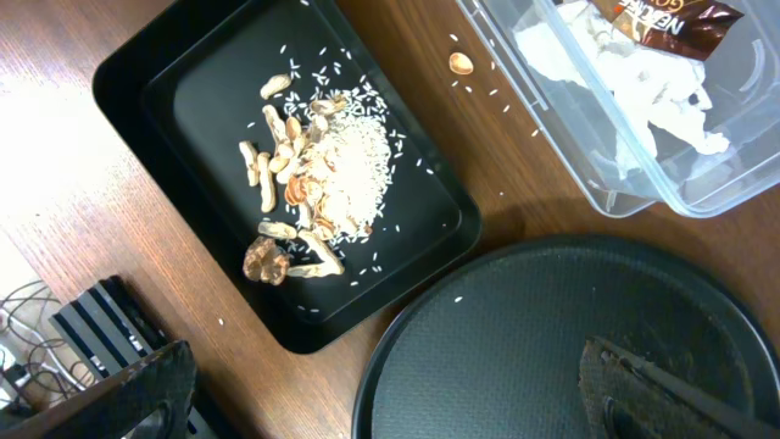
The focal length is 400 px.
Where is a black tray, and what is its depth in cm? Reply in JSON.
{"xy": [179, 81], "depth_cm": 32.6}
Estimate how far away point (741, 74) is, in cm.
30.7
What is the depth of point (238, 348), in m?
0.35
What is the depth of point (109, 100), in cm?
30.1
